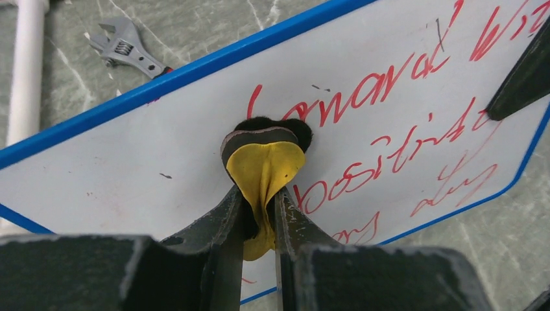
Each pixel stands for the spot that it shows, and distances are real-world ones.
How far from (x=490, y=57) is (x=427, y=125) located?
4.3 centimetres

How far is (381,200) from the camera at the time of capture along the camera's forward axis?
19.8cm

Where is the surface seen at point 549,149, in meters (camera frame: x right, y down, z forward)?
(0.308, -0.009, 0.310)

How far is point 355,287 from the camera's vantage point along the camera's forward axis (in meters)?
0.031

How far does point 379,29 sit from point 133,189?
132 millimetres

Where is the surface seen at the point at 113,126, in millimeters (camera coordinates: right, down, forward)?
(-65, -12, 112)

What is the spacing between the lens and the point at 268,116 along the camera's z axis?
129mm

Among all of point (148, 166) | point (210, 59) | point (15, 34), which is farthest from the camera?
point (15, 34)

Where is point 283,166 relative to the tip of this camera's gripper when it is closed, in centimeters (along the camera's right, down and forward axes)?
(1.0, -1.3, -2.5)

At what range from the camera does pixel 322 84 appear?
0.125 m

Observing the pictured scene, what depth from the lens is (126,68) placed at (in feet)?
1.154

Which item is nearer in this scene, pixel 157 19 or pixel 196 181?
pixel 196 181

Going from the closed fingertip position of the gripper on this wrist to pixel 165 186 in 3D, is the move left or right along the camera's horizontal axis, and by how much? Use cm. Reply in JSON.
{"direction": "left", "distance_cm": 4.8}

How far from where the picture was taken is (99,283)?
3.1 centimetres

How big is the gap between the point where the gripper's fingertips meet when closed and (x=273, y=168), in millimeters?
29

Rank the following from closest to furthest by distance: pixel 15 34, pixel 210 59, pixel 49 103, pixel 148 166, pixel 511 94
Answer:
pixel 210 59
pixel 148 166
pixel 511 94
pixel 49 103
pixel 15 34

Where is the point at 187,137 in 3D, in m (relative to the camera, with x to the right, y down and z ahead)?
(-0.039, -0.009, 0.125)

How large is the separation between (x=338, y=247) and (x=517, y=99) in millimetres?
179

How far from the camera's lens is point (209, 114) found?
0.120 metres

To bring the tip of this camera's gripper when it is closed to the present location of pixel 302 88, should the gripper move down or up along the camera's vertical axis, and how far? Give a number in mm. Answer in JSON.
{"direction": "up", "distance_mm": 48}

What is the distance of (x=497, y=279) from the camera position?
10.35 inches

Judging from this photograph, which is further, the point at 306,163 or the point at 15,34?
the point at 15,34

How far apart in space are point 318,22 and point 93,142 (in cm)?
10.2

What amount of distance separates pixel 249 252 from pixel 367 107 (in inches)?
3.63

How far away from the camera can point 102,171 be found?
12.3 cm

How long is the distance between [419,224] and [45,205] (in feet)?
0.840

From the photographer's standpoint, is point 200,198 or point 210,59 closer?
point 210,59
